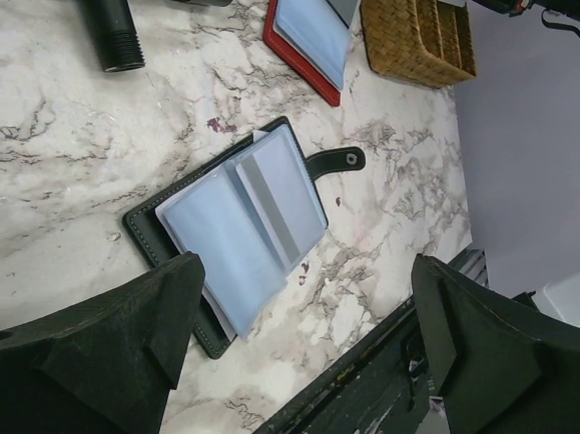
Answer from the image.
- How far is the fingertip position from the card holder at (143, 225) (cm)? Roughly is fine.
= 11
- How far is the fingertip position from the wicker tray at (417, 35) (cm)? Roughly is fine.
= 35
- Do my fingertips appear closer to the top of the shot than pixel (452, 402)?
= yes
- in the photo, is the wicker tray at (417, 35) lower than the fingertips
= no
